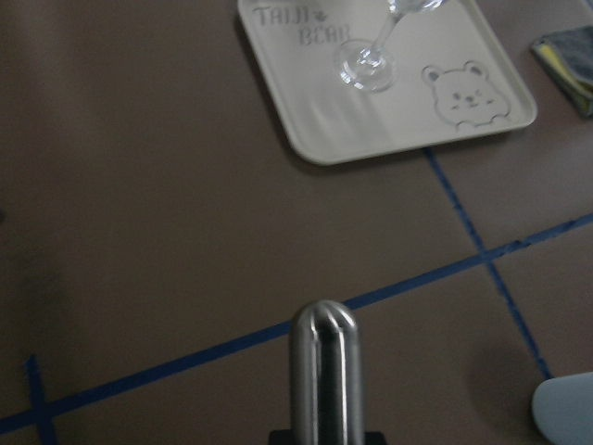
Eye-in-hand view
The spot at pixel (256, 345) is it farther from camera than the spot at pixel (545, 371)?
=> No.
Please tell me whether the spot at pixel (117, 159) or the spot at pixel (310, 390) is farther from the camera.
=> The spot at pixel (117, 159).
Is the spot at pixel (29, 85) nearer the camera than the spot at pixel (13, 369), or is it the reverse?
=> The spot at pixel (13, 369).
In three-dimensional space, how far apart are the spot at pixel (29, 85) and the spot at pixel (545, 371), in cm? Don't use digits.
=> Fifty-three centimetres.
Depth reading at the spot at pixel (59, 318), in cm? Don't use digits.
=> Thirty-two centimetres.
